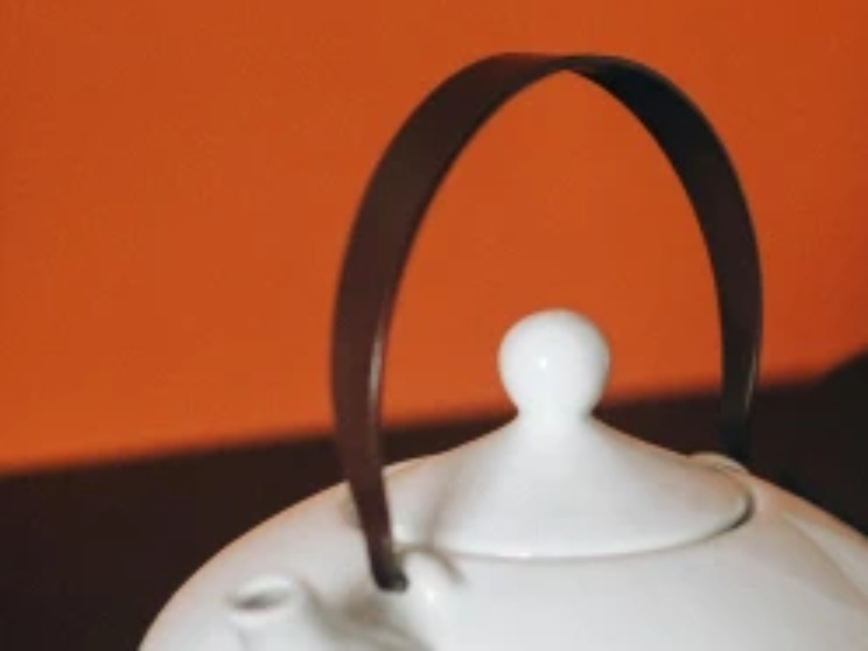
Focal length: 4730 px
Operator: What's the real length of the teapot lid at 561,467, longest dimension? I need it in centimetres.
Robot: 6.4
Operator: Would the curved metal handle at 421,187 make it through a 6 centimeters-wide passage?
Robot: no
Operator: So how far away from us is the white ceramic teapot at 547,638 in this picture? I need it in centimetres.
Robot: 81.9
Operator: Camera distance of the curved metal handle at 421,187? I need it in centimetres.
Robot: 82.4
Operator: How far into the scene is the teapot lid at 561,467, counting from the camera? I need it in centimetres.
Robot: 85.0
